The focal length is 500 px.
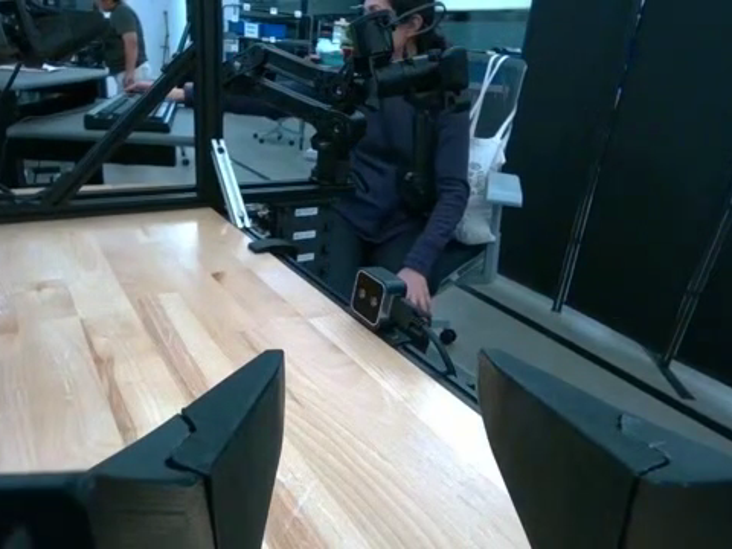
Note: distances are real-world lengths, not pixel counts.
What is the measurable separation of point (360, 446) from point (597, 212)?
2.27m

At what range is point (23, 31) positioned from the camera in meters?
0.49

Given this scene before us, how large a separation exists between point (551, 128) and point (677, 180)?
65.9 cm

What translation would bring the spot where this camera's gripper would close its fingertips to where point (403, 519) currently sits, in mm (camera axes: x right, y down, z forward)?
(18, 121, 174)

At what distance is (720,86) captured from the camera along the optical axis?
179.1 centimetres

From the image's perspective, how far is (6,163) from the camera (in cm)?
90.1

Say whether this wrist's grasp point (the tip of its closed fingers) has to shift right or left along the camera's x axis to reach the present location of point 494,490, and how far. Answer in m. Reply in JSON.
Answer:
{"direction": "right", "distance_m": 0.078}

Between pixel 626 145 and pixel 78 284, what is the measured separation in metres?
2.21

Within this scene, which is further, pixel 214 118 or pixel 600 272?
pixel 600 272

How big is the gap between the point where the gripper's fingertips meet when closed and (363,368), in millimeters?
316

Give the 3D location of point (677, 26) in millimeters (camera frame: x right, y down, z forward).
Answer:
(1141, -910, 1879)

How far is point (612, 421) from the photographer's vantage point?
0.236 ft

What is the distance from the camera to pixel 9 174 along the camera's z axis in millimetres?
907

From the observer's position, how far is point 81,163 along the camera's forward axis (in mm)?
676

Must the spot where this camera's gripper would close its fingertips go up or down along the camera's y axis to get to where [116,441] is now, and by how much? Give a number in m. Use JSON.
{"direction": "down", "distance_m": 0.088}

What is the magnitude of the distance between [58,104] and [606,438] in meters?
1.31

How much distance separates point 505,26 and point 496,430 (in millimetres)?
3082

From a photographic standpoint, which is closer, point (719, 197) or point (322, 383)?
point (322, 383)

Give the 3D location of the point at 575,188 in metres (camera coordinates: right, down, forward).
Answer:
(0.983, -0.405, 2.388)

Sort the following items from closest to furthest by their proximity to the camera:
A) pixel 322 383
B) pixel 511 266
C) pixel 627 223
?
pixel 322 383
pixel 627 223
pixel 511 266

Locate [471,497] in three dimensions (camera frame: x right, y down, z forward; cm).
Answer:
(6.5, 13.7, 30.5)

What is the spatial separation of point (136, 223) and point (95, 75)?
74.5cm

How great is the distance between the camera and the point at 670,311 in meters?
2.09

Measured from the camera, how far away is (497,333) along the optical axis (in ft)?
7.64

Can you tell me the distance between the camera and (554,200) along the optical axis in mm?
2507

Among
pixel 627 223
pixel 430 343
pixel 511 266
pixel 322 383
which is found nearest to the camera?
pixel 322 383

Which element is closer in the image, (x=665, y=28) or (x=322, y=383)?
(x=322, y=383)
